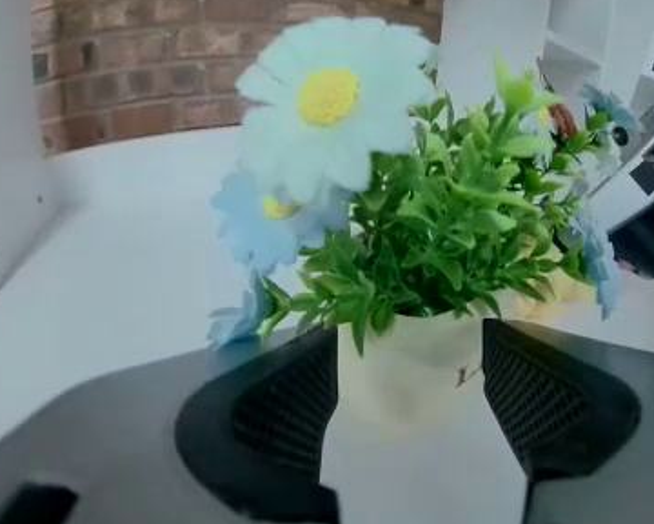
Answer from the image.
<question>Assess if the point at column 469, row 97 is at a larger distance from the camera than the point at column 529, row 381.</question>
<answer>Yep.</answer>
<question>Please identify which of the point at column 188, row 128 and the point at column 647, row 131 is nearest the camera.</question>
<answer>The point at column 647, row 131.</answer>
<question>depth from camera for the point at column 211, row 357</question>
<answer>Around 7.6 cm.</answer>
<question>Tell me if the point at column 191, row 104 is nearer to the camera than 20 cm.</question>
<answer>Nope.</answer>
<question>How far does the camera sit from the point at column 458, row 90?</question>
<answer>Around 39.0 cm.</answer>
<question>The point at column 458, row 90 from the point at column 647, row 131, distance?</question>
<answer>Around 39.0 cm.</answer>
